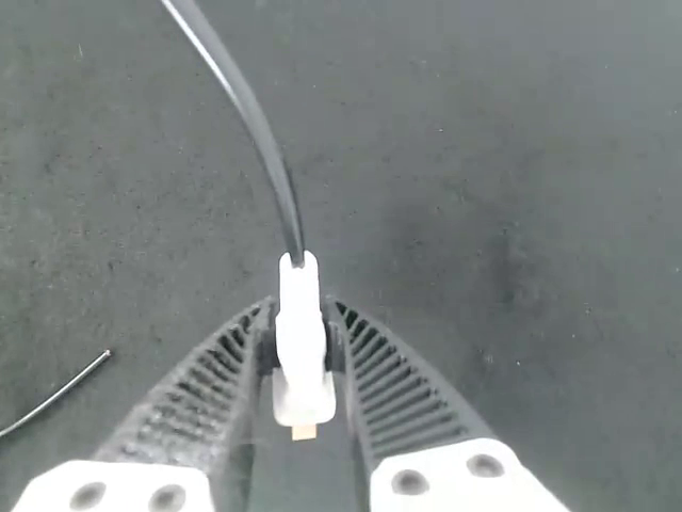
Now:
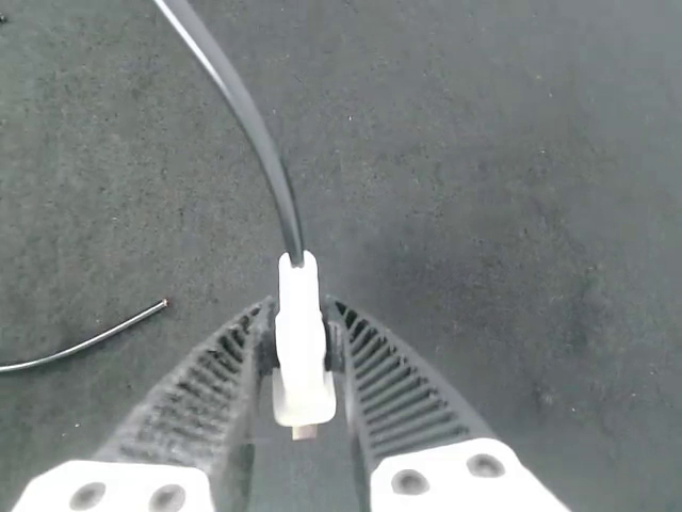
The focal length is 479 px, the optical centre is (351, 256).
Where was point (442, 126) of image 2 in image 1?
[343, 128]
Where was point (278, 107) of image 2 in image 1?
[184, 146]
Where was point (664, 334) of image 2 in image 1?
[595, 274]
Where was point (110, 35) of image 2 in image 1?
[13, 117]
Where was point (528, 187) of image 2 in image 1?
[436, 166]
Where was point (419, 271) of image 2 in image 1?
[348, 268]
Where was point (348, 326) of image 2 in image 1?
on the gripper
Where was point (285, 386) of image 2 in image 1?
moved
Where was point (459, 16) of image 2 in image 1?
[339, 23]
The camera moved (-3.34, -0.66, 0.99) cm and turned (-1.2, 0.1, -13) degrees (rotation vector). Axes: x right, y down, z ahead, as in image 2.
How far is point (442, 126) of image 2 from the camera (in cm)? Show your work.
Match in image 1: (343, 128)
Lens distortion: small
Corrected for the turn = (343, 128) rotated by (1.2, -0.1, 13) degrees = (372, 119)
Parallax in x = 372 − 442 = -70 px
Pixels from centre = 372 − 351 = 21 px
Depth = (focal length × move right − pixels from centre × move ahead) / parallax = (479 × (-3.34) − 21 × 0.99) / (-70) = (-1599.86 − 20.79) / (-70) = -1620.65 / (-70) = 23.2 cm
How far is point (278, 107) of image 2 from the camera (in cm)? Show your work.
Match in image 1: (184, 146)
Lens distortion: small
Corrected for the turn = (184, 146) rotated by (1.2, -0.1, 13) degrees = (212, 100)
Parallax in x = 212 − 278 = -66 px
Pixels from centre = 212 − 351 = -139 px
Depth = (focal length × move right − pixels from centre × move ahead) / parallax = (479 × (-3.34) − (-139) × 0.99) / (-66) = (-1599.86 − (-137.61)) / (-66) = -1462.25 / (-66) = 22.2 cm
